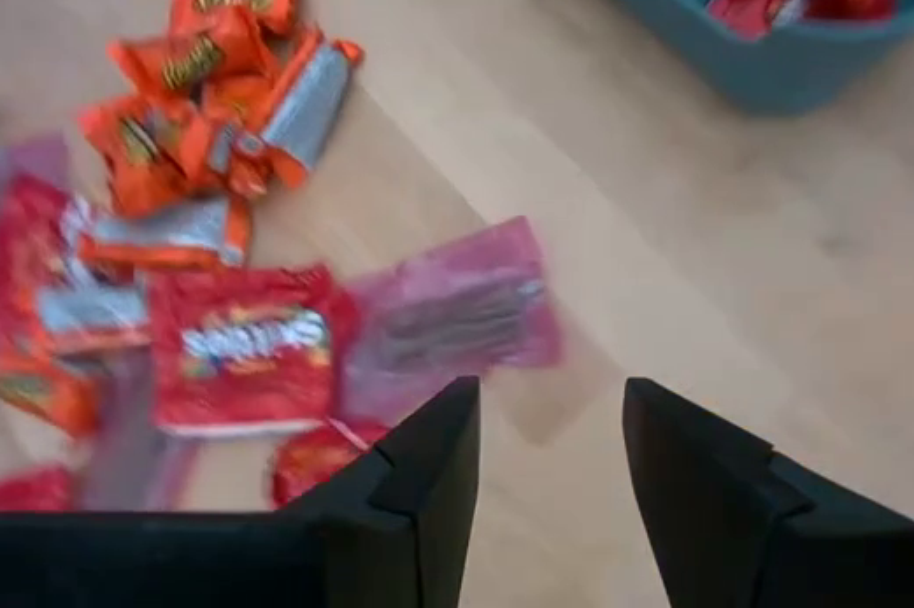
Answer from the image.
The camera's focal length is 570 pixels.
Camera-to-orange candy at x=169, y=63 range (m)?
About 0.265 m
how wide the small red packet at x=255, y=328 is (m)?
About 0.086 m
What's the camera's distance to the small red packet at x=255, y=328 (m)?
About 0.248 m
